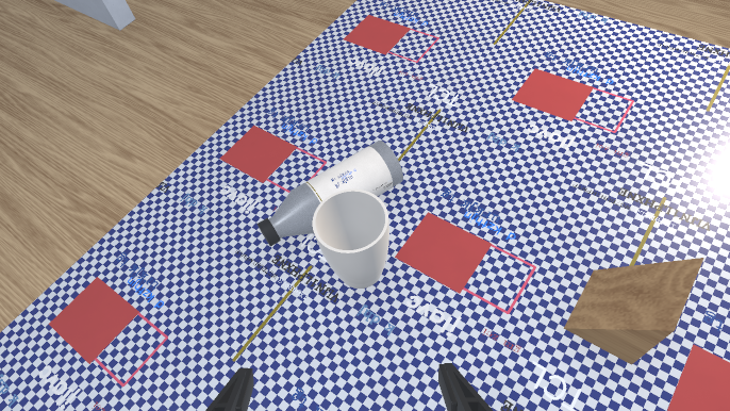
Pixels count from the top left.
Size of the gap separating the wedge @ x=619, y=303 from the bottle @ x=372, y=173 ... 22 cm
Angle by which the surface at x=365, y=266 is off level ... 86 degrees
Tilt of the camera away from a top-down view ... 35 degrees
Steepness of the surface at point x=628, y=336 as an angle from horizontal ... 90 degrees
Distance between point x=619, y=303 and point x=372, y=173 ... 27 cm
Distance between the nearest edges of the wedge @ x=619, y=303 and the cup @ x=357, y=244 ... 18 cm
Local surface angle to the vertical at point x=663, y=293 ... 36 degrees
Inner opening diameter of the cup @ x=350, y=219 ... 7 cm
